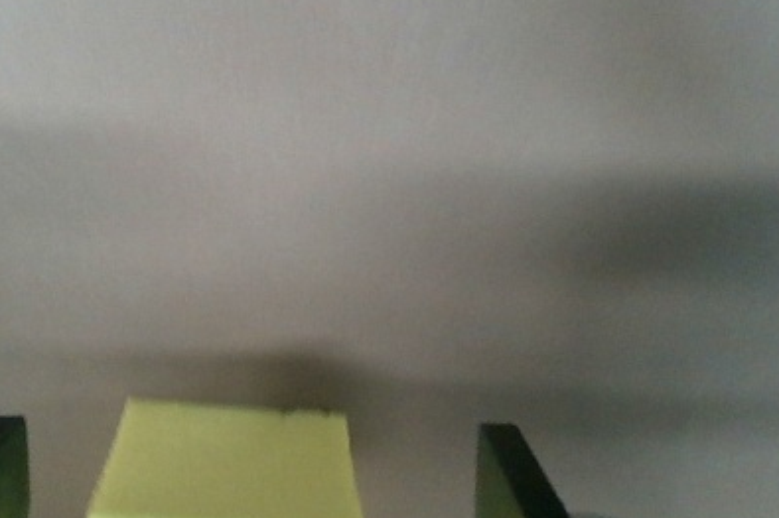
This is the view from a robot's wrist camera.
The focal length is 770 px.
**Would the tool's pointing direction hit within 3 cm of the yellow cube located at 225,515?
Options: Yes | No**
Yes

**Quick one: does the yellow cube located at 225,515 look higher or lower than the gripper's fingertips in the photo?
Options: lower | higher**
lower

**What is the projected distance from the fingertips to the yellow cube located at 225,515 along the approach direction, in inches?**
0.2 in

